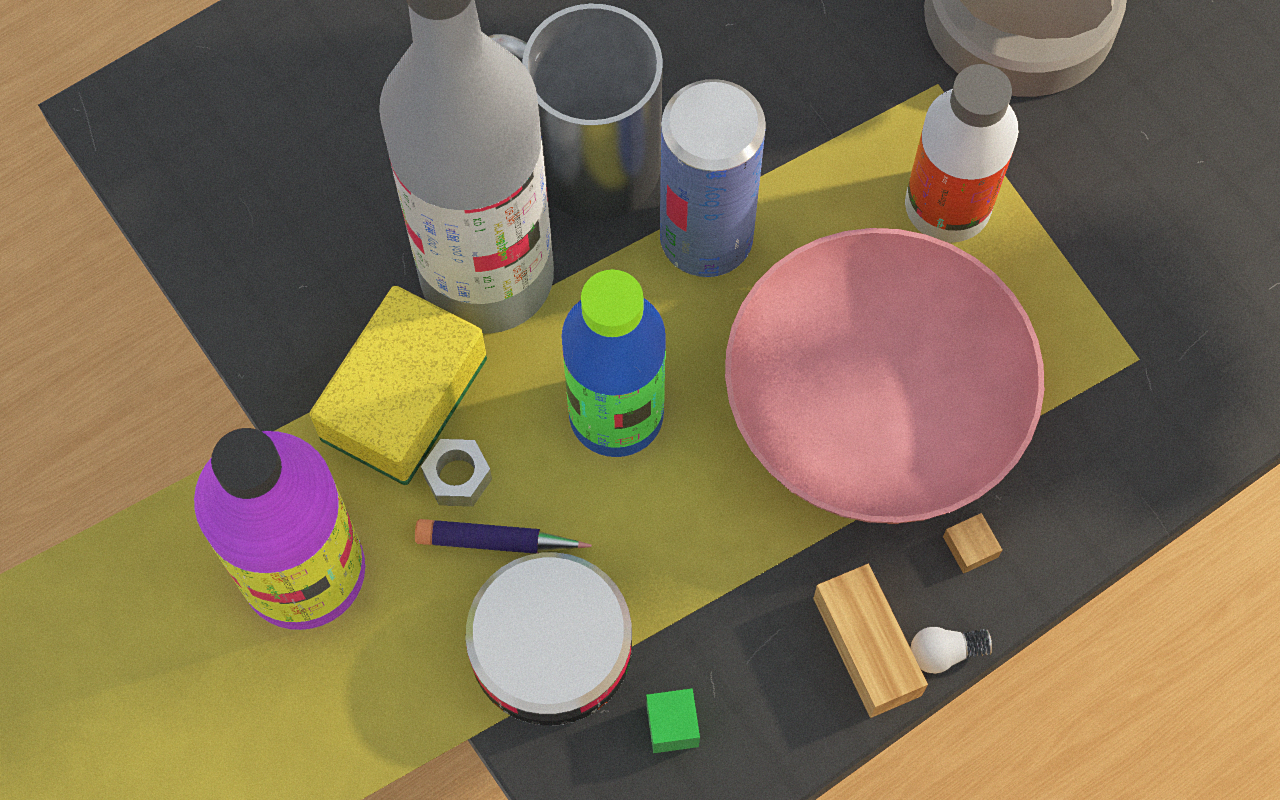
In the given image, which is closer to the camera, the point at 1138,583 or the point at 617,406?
the point at 617,406

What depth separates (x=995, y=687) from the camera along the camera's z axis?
1759 millimetres

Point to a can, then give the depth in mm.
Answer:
(710, 176), 1028 mm

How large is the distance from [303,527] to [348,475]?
146 millimetres

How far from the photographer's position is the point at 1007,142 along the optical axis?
106.8 cm

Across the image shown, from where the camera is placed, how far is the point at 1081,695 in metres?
1.756

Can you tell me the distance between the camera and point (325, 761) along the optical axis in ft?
3.418

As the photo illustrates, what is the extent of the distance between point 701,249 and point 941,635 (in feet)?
0.805

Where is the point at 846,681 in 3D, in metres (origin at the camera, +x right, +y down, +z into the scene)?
(0.108, 0.147, 1.058)

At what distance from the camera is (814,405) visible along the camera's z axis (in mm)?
1110

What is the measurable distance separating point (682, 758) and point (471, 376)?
0.238 m

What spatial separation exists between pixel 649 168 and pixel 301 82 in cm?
22.0

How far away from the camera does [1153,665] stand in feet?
5.793

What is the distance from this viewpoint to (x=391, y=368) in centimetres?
108.1

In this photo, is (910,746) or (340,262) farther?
(910,746)

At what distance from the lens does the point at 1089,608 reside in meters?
1.785

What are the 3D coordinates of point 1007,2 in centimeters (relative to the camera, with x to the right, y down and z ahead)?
(20.3, -21.9, 111.8)

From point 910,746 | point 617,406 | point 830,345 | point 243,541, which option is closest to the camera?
point 243,541
